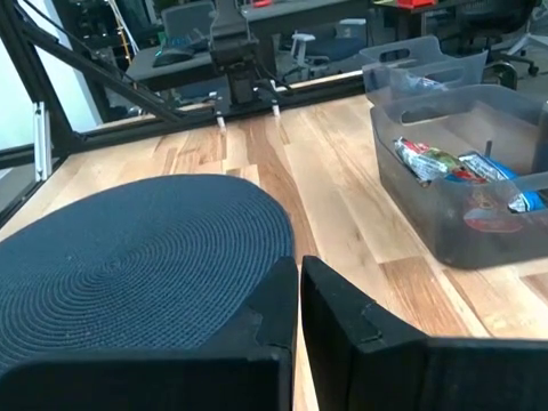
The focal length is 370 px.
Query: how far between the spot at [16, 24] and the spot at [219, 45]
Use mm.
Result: 338
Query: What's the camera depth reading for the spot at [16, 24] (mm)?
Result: 596
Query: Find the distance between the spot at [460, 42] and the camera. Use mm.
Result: 3217
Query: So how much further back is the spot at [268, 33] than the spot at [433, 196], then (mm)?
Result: 772
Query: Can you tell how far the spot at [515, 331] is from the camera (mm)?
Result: 238
